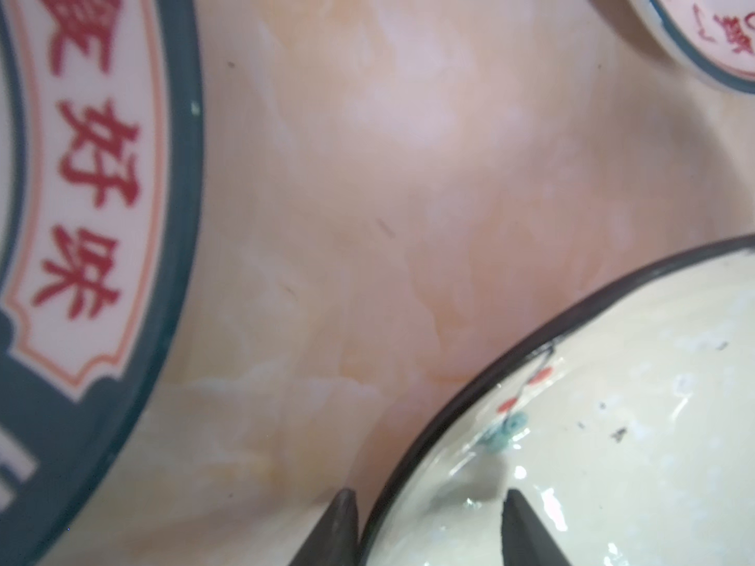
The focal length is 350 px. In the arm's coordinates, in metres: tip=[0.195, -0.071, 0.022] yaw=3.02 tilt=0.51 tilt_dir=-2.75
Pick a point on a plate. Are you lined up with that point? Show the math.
Plate: at (72, 100)
Going straight down, the gripper lands at: (418, 502)
Error right in the image ≈ -0.057 m
Error up in the image ≈ 0.088 m
Image right, in the arm's axes = (cos(yaw), sin(yaw)) = (cos(3.02), sin(3.02)) = (-0.993, 0.121)
Image up, in the arm's axes = (-sin(yaw), cos(yaw)) = (-0.121, -0.993)
Move = error right × image right + error up × image up = -0.057 × (-0.993, 0.121) + 0.088 × (-0.121, -0.993) = (0.046, -0.094) m
Target = tip + move = (0.195, -0.071) + (0.046, -0.094) = (0.241, -0.165) m
Length of the move = √(0.046² + (-0.094)²) = 0.105 m
Lined up (within 0.02 m)? 0.105 ≥ 0.02, so no
